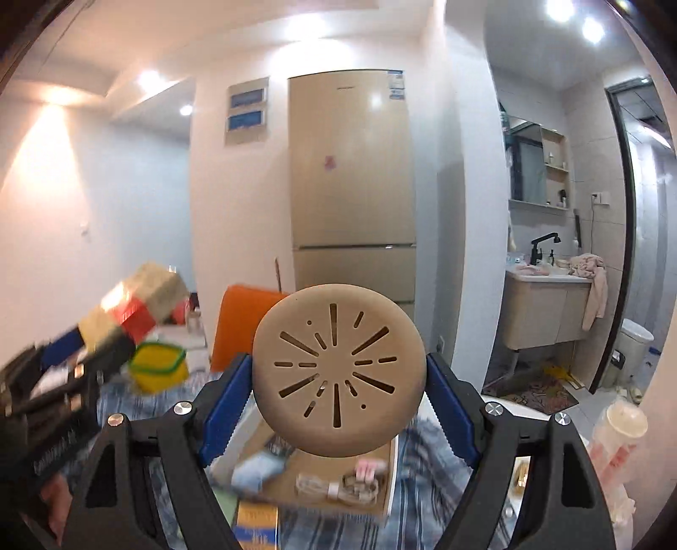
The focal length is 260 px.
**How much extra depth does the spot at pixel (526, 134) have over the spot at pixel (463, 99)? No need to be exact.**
300 millimetres

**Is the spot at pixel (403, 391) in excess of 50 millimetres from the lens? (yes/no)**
yes

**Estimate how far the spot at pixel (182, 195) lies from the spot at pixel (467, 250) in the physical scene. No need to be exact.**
3304 millimetres

